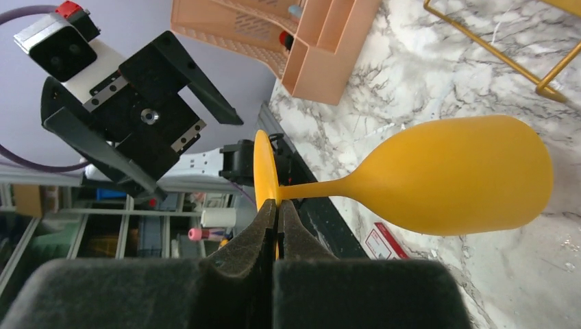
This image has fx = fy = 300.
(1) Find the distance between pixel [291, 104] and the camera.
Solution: 0.696 meters.
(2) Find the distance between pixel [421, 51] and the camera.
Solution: 0.363 meters.
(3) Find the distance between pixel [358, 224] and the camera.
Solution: 0.442 meters.
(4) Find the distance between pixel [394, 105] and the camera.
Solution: 0.397 meters.
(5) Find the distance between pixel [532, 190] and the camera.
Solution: 0.173 meters.
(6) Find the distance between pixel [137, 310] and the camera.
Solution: 0.031 meters.
